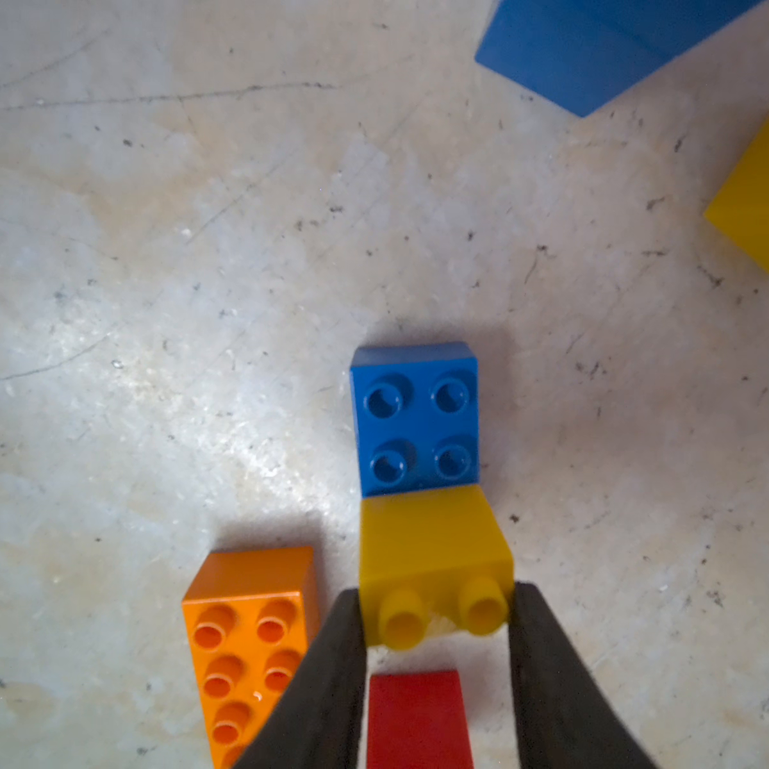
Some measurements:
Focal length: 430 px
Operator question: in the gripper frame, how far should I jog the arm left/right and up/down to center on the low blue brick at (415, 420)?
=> left 0.5 cm; up 3.1 cm
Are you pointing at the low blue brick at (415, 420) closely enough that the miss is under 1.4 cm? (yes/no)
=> no
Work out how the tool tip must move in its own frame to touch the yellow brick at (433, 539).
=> left 0.1 cm; up 1.7 cm; forward 0.7 cm
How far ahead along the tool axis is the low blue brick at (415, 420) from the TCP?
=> 2.9 cm
